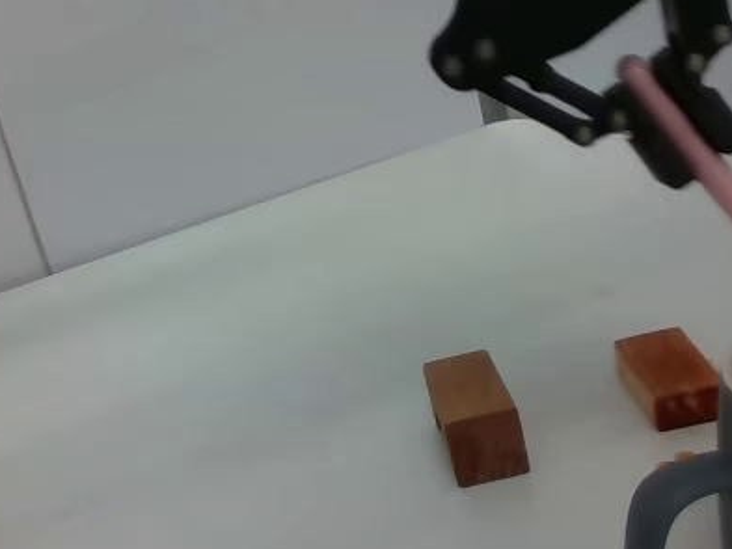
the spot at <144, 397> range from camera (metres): 0.60
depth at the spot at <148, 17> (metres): 0.87
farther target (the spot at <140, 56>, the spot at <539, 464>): spot at <140, 56>
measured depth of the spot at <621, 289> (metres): 0.60
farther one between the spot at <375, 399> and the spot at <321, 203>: spot at <321, 203>
